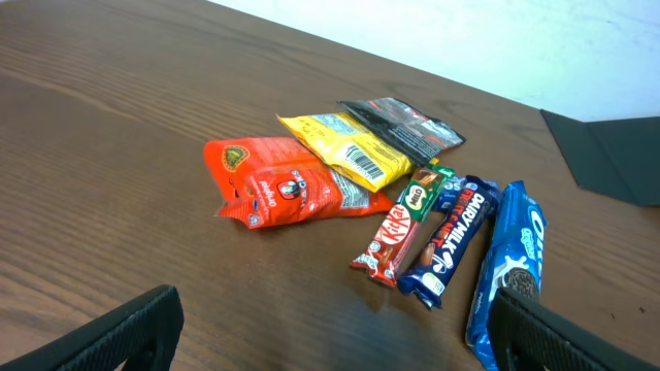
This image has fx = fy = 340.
<question>Coming at the Dairy Milk at pixel (x=453, y=242) from the side nearest the gripper: is that from the right or left in the image?</question>
<answer>Left.</answer>
<question>To put the Dairy Milk at pixel (x=453, y=242) at the image centre by turning the camera, should the camera turn right or left?</question>
<answer>Right.</answer>
